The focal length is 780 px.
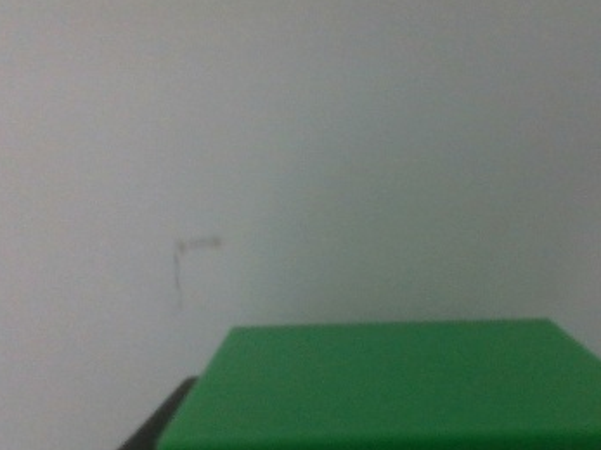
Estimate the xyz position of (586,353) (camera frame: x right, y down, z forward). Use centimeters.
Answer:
(4.4, 2.0, 11.7)

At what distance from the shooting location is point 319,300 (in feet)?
0.47

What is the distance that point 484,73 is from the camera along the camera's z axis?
141 mm

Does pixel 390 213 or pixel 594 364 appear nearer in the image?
pixel 594 364

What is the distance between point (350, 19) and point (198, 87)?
3.0 cm

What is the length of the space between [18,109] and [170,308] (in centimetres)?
4.3

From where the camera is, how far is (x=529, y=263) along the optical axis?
0.14 metres

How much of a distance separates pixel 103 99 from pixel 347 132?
0.04m

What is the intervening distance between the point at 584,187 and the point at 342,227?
0.05m

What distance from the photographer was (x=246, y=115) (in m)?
0.14

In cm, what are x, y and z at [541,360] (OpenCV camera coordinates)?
(3.6, 2.1, 11.5)

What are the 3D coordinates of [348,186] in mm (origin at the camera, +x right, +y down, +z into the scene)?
(9, -7, 143)

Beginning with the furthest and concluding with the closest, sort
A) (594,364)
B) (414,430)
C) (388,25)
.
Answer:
(388,25)
(594,364)
(414,430)

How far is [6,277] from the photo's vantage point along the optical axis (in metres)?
0.14

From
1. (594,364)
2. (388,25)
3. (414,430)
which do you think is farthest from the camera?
(388,25)

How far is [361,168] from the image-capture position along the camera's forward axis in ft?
0.47

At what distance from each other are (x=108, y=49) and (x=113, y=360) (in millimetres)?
55

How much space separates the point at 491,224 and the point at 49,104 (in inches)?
3.18

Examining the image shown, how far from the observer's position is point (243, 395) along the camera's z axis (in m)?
0.10

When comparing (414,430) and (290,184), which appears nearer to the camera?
(414,430)

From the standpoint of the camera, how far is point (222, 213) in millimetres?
144

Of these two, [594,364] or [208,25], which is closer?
[594,364]

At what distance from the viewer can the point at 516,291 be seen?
0.14 m
